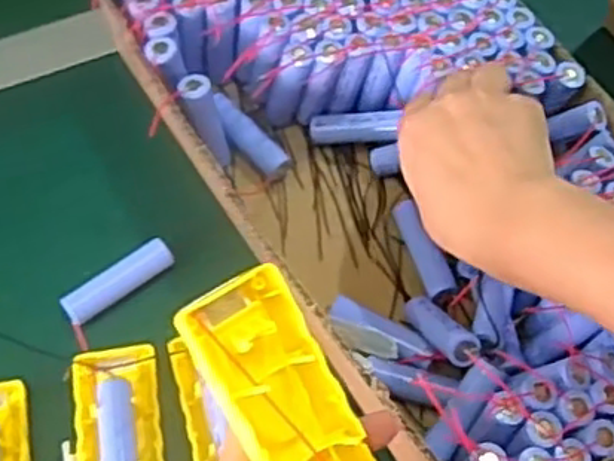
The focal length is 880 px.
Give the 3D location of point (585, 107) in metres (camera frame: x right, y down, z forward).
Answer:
(0.164, -0.072, 0.507)

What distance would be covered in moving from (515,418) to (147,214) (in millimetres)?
270

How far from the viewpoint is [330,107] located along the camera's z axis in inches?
22.27

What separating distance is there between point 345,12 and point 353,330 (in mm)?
195

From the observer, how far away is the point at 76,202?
569 mm

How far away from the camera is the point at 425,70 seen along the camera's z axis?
524 mm

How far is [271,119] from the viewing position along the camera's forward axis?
22.62 inches

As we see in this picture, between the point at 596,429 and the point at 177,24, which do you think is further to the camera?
the point at 177,24

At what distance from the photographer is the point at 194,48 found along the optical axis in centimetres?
55.9

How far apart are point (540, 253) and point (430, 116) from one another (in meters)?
0.106

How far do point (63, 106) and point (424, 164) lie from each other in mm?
274

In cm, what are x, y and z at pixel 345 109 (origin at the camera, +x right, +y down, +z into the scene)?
(2.5, -7.7, 56.3)

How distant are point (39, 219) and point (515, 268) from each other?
30.9 centimetres

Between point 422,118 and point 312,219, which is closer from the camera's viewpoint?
point 422,118

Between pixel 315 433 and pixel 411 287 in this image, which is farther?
pixel 411 287

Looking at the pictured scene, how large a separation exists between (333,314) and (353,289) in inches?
1.22

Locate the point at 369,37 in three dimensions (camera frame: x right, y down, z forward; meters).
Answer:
(0.038, -0.116, 0.531)

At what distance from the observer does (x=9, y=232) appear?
1.822 feet

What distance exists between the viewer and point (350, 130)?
553 mm

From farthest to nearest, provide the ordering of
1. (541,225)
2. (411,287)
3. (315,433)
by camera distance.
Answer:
(411,287) > (541,225) > (315,433)

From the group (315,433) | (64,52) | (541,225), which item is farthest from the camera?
(64,52)

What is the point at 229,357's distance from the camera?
318 millimetres

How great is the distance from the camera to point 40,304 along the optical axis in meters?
0.531
